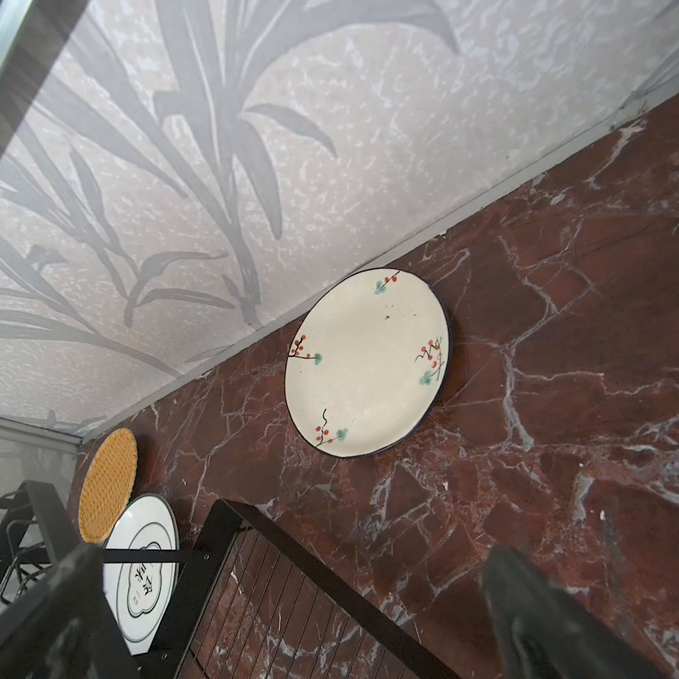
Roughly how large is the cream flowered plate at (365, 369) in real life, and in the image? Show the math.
Actual size ≈ 19.6 cm
Edges: (314, 446), (420, 279)
Size in pixels = √((420 − 314)² + (446 − 279)²) = 198 px
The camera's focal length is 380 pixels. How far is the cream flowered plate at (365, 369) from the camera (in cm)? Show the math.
Depth = focal length × actual size / size in pixels = 380 × 19.6 / 198 = 37.6 cm
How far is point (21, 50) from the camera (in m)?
0.304
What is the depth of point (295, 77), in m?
0.332
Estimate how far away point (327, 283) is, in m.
0.532
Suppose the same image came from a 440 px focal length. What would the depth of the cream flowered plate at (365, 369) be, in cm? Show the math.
Depth = focal length × actual size / size in pixels = 440 × 19.6 / 198 = 43.6 cm
